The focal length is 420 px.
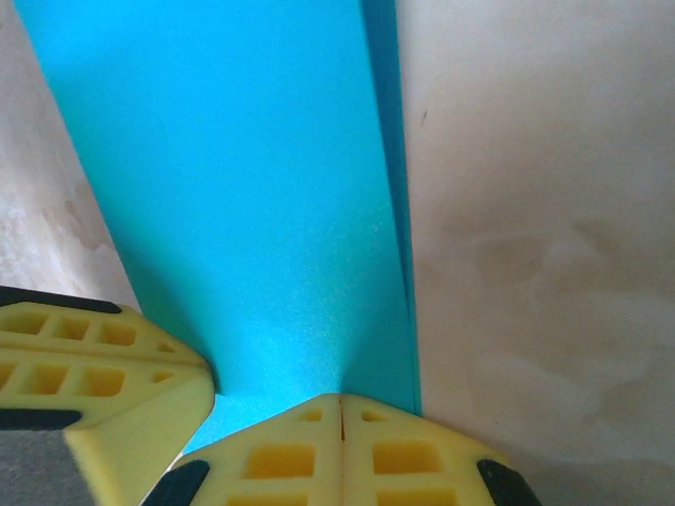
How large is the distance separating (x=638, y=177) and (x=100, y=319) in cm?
13.4

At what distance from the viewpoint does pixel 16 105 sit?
0.556 ft

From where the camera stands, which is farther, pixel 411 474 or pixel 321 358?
pixel 321 358

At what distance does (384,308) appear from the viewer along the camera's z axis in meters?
0.076

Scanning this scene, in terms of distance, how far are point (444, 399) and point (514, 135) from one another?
1.81 inches

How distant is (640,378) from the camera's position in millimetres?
52

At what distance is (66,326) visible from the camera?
120 mm

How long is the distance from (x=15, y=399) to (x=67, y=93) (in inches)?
3.22

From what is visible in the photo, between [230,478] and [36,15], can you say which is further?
[36,15]

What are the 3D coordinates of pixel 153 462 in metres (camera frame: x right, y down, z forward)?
(-0.048, 0.054, 0.108)

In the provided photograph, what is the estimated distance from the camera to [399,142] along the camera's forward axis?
2.51 inches

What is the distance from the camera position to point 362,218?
0.238 feet

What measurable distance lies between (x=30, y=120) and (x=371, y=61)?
164 millimetres

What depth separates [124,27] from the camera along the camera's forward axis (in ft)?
0.302

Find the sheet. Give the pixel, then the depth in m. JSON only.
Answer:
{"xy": [233, 188], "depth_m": 0.092}

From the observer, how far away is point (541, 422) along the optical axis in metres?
0.063

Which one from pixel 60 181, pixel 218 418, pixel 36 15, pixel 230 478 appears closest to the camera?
pixel 230 478

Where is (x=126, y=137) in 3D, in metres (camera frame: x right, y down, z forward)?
(-0.056, -0.031, 0.112)
